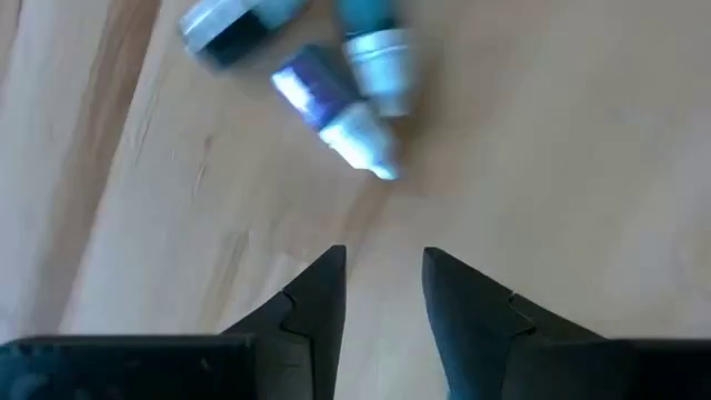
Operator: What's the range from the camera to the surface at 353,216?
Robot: 13 centimetres
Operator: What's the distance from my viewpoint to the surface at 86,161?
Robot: 13 centimetres
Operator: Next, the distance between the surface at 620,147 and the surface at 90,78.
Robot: 18 centimetres
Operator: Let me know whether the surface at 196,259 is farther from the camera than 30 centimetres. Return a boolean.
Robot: false
